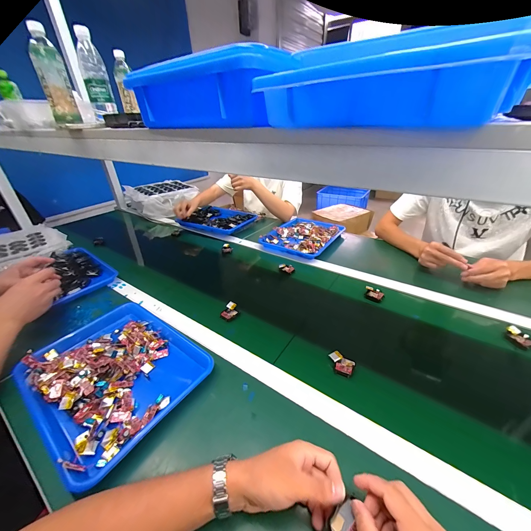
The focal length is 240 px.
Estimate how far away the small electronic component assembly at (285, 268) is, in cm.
80.6
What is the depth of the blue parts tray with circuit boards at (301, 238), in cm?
100.9
